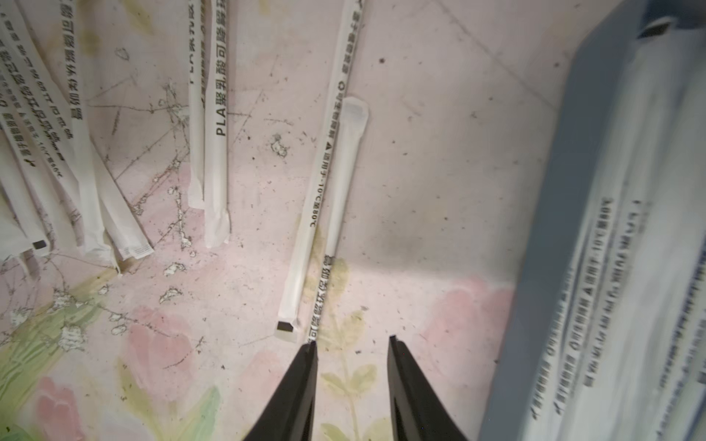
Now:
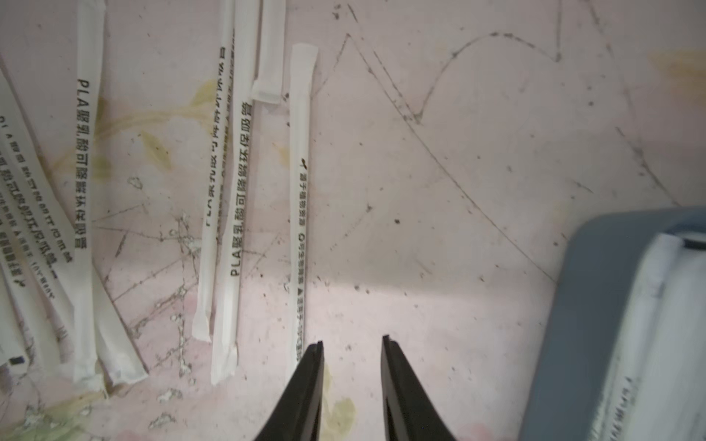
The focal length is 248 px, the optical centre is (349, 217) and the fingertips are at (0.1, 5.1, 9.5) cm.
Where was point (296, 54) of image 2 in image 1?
out of view
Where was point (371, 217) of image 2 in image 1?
[354, 60]
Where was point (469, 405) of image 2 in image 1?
[462, 256]
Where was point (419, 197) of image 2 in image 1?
[404, 29]
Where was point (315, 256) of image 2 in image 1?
[300, 110]
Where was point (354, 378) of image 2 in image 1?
[346, 237]
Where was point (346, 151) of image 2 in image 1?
out of view
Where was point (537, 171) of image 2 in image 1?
out of view
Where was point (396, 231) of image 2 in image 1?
[382, 72]
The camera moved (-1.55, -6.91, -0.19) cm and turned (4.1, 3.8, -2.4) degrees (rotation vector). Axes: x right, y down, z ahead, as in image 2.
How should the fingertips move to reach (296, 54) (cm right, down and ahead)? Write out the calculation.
In image 1: out of view, so can't triangulate
Estimated depth ≈ 13.6 cm
Right of the camera ≈ -2.9 cm
Down from the camera ≈ -8.4 cm
From the fingertips = (right, down, depth) - fingertips = (-2.9, -8.4, 13.6) - (0.1, 5.1, 9.5) = (-3.0, -13.5, 4.1) cm
Between the fingers? no
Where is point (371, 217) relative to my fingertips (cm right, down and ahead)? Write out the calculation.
In image 1: (354, 60)
Lens distortion: small
Without the rotation = (354, 60) rotated by (-4.1, -3.8, 2.4) degrees = (344, 84)
Shift in y = 84 - 217 = -133 px
Pixels from centre = 84 - 217 = -133 px
Depth = (focal length × move down - pixels from centre × move ahead) / shift = (248 × (-6.91) - (-133) × (-0.19)) / (-133) = (-1713.68 - 25.27) / (-133) = -1738.95 / (-133) = 13.1 cm
Right of the camera = (x - centre x) × depth / focal length = (371 - 349) × 13.1 / 248 = 1.2 cm
Down from the camera = (y - centre y) × depth / focal length = (217 - 217) × 13.1 / 248 = 0.0 cm
From the fingertips = (right, down, depth) - fingertips = (1.2, 0.0, 13.1) - (0.1, 5.1, 9.5) = (1.1, -5.1, 3.6) cm
Between the fingers? no
